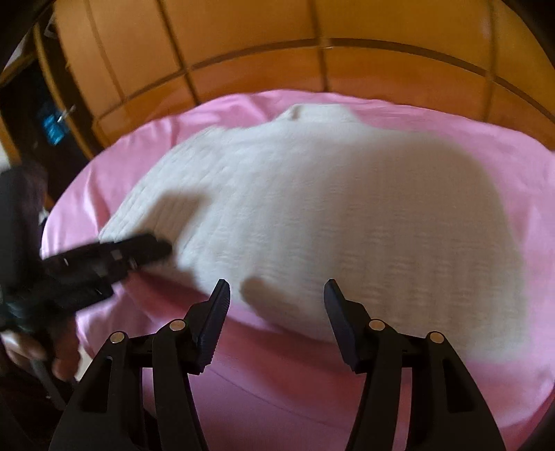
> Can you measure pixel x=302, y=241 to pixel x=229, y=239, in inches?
2.3 inches
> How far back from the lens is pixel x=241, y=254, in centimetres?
15.5 centimetres
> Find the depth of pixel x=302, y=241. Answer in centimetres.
15.1 centimetres
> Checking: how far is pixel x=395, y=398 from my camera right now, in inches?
1.5 inches
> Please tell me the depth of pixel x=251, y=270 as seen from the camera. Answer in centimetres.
14.6 centimetres
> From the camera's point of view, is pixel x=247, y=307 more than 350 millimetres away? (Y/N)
N
